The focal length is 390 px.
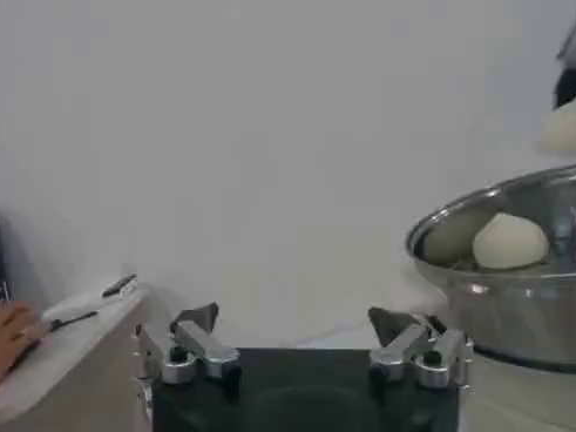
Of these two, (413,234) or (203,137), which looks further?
(203,137)

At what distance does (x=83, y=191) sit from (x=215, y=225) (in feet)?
0.876

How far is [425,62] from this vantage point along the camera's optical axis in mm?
629

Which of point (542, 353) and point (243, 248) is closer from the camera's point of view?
point (542, 353)

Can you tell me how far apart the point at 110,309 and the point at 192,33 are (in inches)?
19.39

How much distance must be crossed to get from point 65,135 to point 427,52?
2.170ft

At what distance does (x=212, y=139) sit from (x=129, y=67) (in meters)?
0.195

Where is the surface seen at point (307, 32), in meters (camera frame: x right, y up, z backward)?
(0.033, 0.303, -0.639)

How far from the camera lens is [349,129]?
0.668 metres

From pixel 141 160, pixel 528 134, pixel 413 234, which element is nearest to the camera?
pixel 413 234

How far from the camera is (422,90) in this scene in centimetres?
63.9

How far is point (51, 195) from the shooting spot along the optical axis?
2.439 feet

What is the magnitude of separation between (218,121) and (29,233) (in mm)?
454

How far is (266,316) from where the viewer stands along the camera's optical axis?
29.97 inches

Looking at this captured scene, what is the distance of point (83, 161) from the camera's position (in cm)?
72.4

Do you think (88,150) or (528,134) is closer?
(528,134)

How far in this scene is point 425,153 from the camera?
66.3cm

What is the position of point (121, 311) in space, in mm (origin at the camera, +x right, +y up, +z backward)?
(-281, -161, -640)

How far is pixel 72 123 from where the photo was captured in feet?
2.331

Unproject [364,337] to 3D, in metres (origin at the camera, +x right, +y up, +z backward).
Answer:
(0.135, -0.216, -0.692)

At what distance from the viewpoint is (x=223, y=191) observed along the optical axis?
71.4cm

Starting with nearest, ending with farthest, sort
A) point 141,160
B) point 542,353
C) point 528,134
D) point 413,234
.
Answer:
1. point 542,353
2. point 413,234
3. point 528,134
4. point 141,160

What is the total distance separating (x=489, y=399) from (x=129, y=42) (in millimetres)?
730
